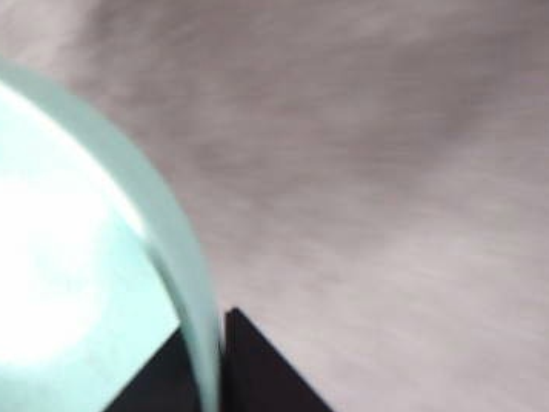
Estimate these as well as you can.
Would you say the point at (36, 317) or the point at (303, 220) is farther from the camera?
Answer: Of the two, the point at (36, 317) and the point at (303, 220), the farther is the point at (303, 220).
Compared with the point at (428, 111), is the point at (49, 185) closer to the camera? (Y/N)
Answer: Y
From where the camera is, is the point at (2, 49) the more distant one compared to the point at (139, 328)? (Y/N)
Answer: Y
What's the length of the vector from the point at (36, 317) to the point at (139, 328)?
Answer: The real-world distance between the point at (36, 317) and the point at (139, 328) is approximately 1.0 inches.
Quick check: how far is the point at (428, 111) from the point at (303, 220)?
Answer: The real-world distance between the point at (428, 111) and the point at (303, 220) is approximately 2.0 inches.
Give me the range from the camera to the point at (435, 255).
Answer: The range from the camera to the point at (435, 255) is 8.9 inches.
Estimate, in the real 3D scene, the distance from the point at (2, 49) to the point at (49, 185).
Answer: Straight-line distance, the point at (2, 49) to the point at (49, 185): 3.8 inches.
